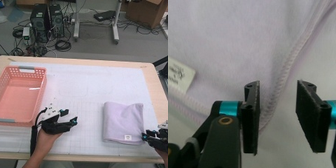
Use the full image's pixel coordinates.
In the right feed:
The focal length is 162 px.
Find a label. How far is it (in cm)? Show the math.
Position in the image: (175, 73)
Opposite edges: (169, 84), (181, 62)
Size in the image = √((181 - 169)² + (84 - 62)²) = 25 px
Physical size ≈ 2.7 cm
Distance from the camera = focal length · physical size / size in the image = 162 · 2.7 / 25 = 17.5 cm
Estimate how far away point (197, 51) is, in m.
0.176
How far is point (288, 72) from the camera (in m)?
0.150
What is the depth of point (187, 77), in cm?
16.5
